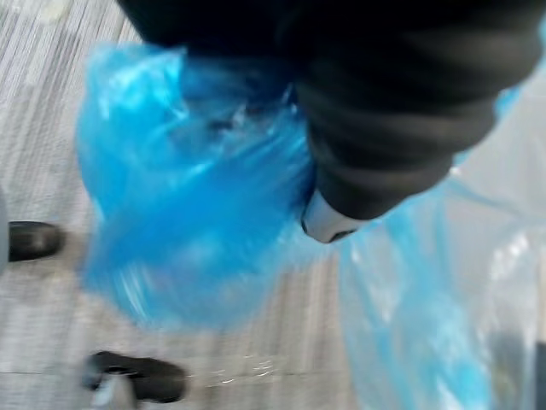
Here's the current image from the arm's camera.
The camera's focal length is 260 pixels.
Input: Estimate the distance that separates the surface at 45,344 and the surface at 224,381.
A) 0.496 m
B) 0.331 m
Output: B) 0.331 m
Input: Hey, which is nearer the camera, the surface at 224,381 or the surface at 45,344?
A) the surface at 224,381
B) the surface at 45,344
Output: B) the surface at 45,344
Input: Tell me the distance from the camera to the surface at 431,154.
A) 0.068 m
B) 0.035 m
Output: A) 0.068 m
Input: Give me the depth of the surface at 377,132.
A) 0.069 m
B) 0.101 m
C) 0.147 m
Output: A) 0.069 m
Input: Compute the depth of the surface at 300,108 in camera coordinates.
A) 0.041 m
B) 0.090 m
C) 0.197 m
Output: B) 0.090 m
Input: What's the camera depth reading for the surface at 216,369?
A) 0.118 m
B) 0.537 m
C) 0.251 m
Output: B) 0.537 m
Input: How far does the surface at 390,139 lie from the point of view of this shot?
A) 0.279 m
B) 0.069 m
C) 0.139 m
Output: B) 0.069 m
